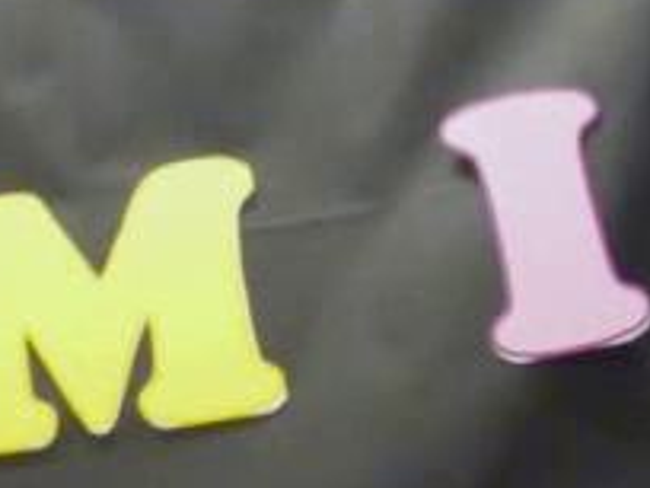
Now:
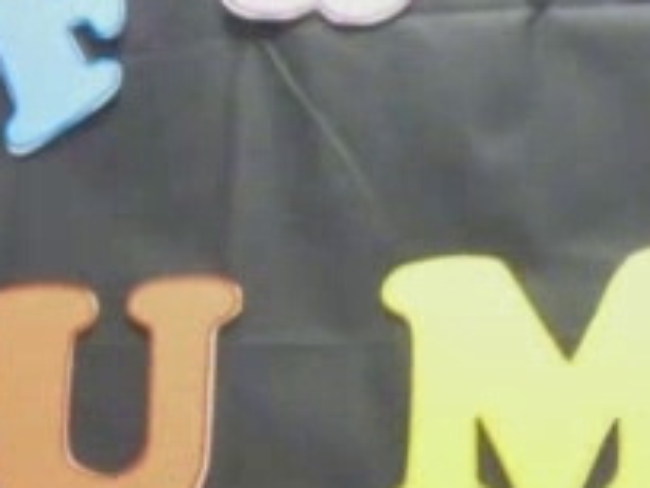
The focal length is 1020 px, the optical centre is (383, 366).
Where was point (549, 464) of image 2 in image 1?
[93, 371]
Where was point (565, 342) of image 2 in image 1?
[95, 260]
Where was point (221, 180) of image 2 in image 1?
out of view
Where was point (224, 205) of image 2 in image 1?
out of view
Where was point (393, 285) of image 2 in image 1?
out of view
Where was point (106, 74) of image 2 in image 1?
out of view
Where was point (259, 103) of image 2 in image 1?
out of view
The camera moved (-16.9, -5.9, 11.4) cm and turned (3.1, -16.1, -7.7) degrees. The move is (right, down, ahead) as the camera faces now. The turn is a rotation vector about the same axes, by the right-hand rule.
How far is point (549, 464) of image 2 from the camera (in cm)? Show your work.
Same point in image 1: (93, 371)
Lens distortion: too large to triangulate
Estimated depth: about 95.4 cm
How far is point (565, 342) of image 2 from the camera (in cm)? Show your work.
Same point in image 1: (95, 260)
Lens distortion: too large to triangulate
Estimated depth: about 98.1 cm
